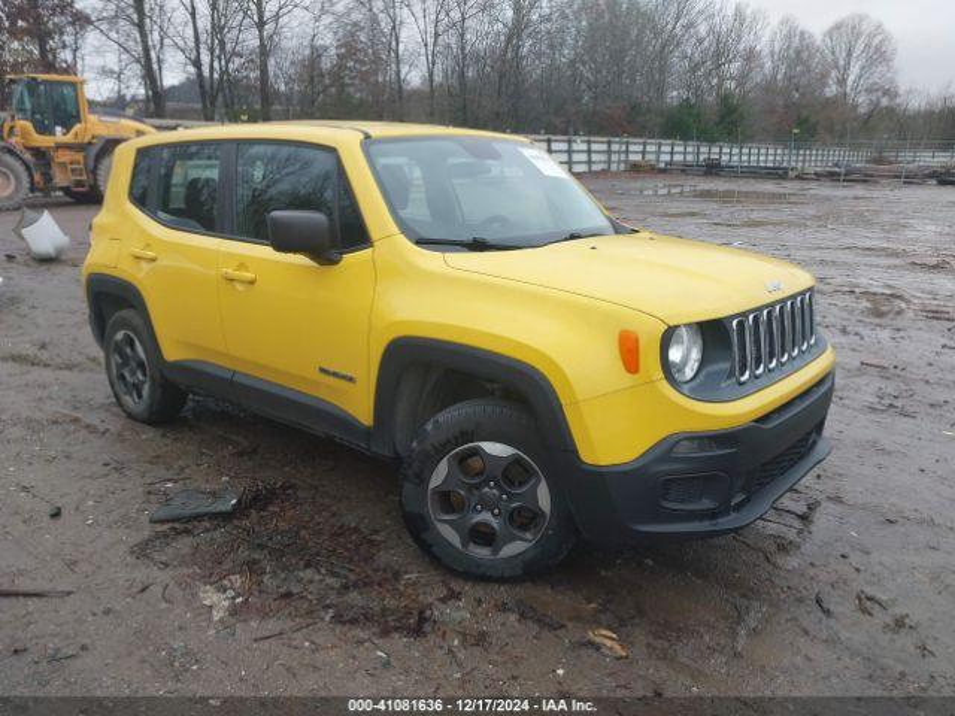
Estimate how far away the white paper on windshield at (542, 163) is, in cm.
448.0
